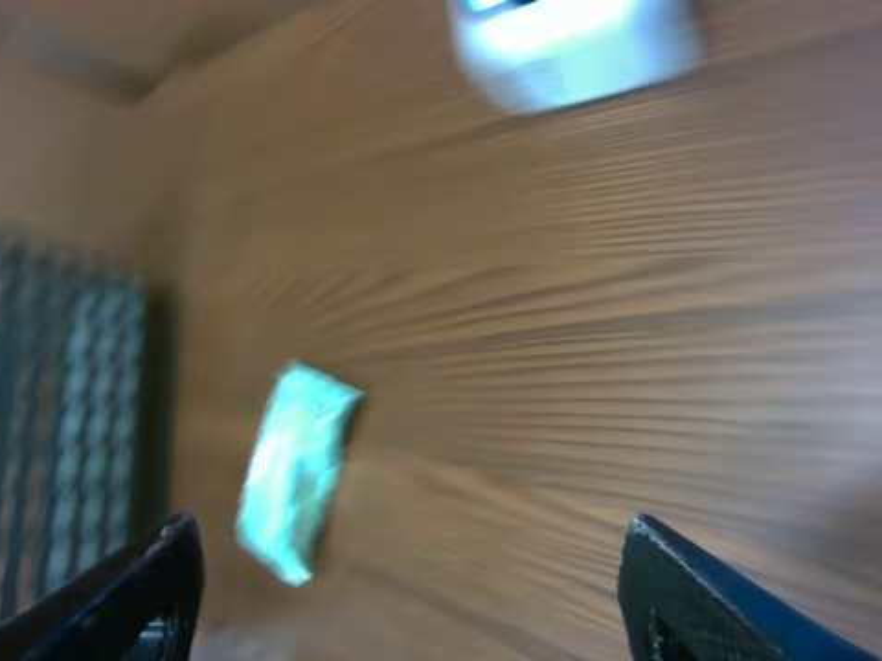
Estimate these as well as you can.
Query: How far ahead, along the approach direction, is the teal packet from the gripper fingers?
Result: Around 25.4 centimeters
Query: How far should the hand move laterally to line up with the teal packet?
Result: 7.9 centimeters left
